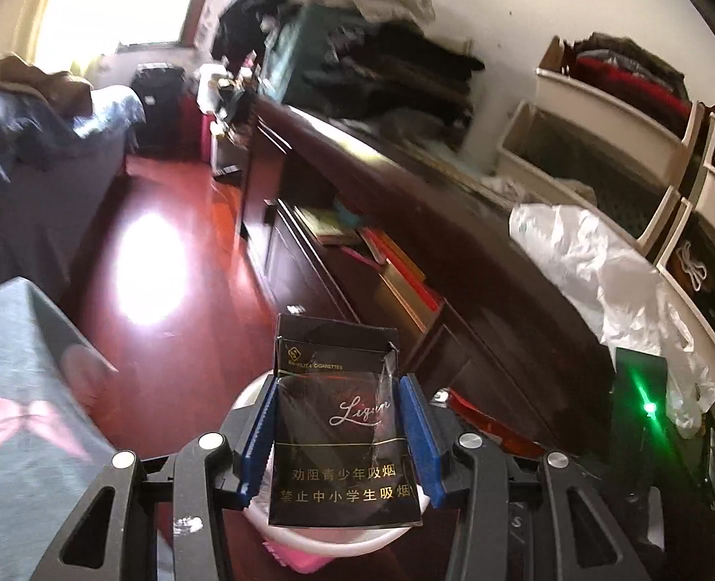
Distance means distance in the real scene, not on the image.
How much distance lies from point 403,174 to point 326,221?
41.8 centimetres

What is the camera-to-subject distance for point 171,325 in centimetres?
82.5

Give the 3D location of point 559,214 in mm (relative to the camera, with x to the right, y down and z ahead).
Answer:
(191, -72, 237)

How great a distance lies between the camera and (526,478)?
62mm

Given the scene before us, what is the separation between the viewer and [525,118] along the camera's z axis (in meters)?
0.454

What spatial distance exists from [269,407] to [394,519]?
6.2 cm

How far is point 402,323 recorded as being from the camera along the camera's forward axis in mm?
577

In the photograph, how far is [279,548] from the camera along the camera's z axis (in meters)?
0.367

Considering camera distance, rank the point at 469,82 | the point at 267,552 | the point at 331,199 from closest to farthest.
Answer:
1. the point at 267,552
2. the point at 469,82
3. the point at 331,199

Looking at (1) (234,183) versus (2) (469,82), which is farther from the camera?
(1) (234,183)

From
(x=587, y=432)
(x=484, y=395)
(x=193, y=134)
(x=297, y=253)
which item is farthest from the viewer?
(x=193, y=134)

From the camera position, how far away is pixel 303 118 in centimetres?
65.5

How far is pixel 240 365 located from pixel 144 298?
437mm

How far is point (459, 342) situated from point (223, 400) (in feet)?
2.060

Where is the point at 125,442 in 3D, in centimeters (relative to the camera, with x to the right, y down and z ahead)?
(-53.8, 35.1, 49.7)

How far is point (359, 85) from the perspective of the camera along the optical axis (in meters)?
0.466

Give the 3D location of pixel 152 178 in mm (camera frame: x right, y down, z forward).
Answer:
(-1288, -733, 1547)

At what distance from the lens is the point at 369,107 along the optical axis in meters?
0.478

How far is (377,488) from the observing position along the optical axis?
0.097 meters

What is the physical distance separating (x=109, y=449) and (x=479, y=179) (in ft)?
2.177

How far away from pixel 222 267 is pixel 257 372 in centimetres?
50.9

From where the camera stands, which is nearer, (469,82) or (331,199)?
(469,82)

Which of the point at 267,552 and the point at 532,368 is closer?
the point at 532,368
